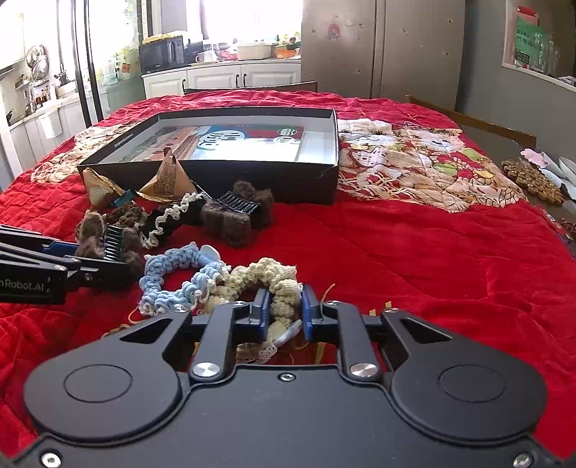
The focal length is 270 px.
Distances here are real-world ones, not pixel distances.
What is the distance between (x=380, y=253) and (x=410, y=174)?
0.494ft

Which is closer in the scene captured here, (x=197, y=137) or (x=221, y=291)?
(x=221, y=291)

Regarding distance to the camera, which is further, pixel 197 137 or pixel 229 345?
pixel 197 137

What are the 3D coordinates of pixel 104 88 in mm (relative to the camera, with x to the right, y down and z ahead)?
(-1445, -1099, 1556)

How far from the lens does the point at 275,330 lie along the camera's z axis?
0.123 metres

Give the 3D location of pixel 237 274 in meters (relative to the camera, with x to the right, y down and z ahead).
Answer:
(-0.027, 0.026, 0.145)

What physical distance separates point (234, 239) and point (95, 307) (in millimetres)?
121

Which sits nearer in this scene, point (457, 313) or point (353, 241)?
point (457, 313)

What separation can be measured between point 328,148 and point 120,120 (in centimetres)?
56.7

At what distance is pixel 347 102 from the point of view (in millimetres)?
584

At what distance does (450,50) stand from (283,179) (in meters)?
1.493

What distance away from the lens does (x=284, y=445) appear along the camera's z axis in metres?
0.035

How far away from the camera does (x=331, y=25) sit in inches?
42.90

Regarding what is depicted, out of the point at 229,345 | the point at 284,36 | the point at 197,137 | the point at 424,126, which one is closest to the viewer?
the point at 229,345

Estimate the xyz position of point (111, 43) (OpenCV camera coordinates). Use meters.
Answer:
(-1.412, -1.481, 1.425)

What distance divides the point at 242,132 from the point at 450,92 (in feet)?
4.554

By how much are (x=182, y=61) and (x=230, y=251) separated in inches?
81.47

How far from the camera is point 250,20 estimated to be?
1.754 m

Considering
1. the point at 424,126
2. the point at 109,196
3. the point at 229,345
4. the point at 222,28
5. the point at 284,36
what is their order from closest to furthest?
the point at 229,345, the point at 109,196, the point at 424,126, the point at 284,36, the point at 222,28

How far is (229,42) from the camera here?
1.821 meters

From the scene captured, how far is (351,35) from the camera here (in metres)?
1.102

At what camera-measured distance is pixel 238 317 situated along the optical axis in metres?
0.092

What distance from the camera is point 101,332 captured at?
0.138 metres
